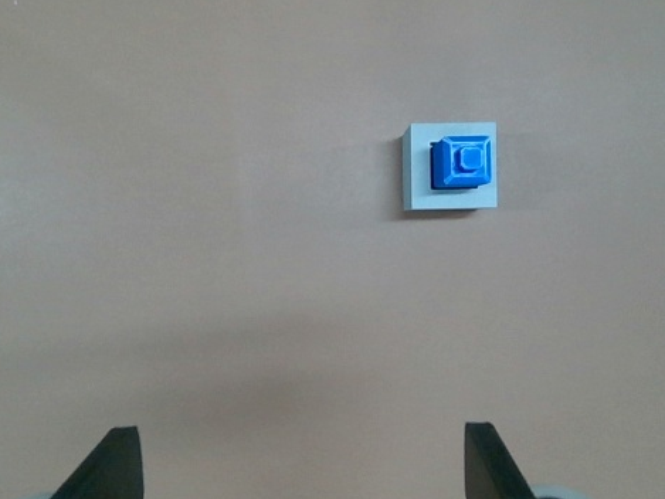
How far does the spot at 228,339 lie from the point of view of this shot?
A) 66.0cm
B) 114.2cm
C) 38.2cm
A

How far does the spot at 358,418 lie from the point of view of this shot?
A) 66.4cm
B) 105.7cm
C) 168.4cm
A

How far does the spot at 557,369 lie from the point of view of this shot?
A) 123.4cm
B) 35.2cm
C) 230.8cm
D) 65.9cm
D

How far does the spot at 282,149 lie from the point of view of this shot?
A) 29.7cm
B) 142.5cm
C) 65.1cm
C

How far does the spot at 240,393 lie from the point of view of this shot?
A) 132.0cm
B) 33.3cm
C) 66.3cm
C

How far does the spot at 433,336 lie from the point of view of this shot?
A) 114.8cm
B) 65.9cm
B

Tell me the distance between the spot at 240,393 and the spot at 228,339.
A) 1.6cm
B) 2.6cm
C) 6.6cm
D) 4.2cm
C

